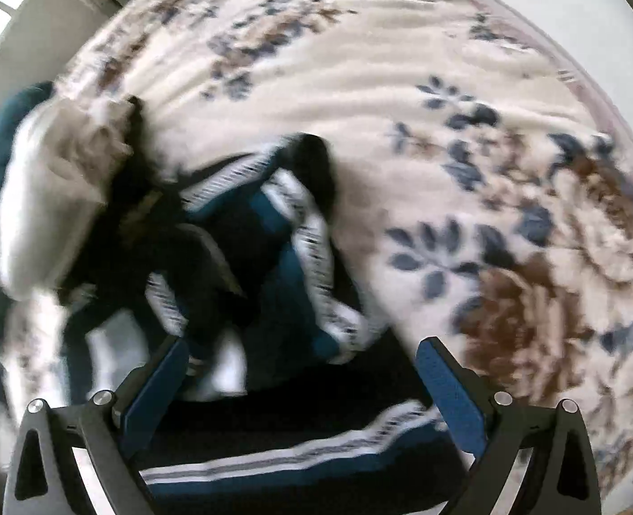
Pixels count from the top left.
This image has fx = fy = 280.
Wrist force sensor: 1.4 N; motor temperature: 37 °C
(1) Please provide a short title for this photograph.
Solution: Gripper Above Fabric on a Bed
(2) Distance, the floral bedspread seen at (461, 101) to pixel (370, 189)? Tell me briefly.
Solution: The straight-line distance between the floral bedspread seen at (461, 101) and pixel (370, 189) is 14.9 cm.
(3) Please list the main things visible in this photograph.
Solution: Gripper jaws, striped dark fabric, pale bundled cloth, floral bedding
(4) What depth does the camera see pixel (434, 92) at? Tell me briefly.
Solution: Pixel (434, 92) appears at a camera distance of 23.8 cm.
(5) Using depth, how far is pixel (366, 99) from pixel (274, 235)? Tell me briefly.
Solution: The real-world distance between pixel (366, 99) and pixel (274, 235) is approximately 17.8 cm.
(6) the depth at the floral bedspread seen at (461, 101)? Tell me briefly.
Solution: Along the camera's viewing axis, the floral bedspread seen at (461, 101) is 22.9 cm out.
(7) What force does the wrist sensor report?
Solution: 1.4 N
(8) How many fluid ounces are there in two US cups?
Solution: There are 16 US fluid ounces in two US cups.
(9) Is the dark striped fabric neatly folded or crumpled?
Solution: The dark striped fabric is crumpled, particularly in its upper part.
